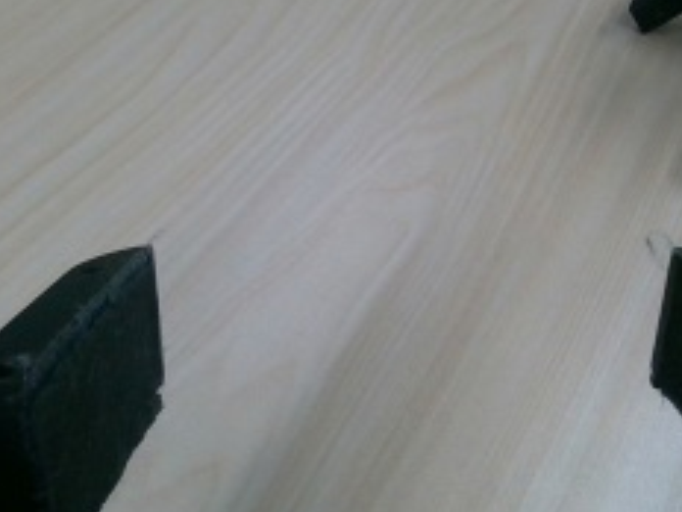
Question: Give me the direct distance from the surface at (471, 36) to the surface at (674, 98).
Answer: 10.2 cm

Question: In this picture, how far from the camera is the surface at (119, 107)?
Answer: 27.7 cm

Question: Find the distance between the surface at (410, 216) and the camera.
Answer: 25.8 cm

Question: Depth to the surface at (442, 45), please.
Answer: 30.8 cm

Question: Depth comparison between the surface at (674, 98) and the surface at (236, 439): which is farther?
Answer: The surface at (674, 98)

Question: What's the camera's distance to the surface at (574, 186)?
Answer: 27.1 cm

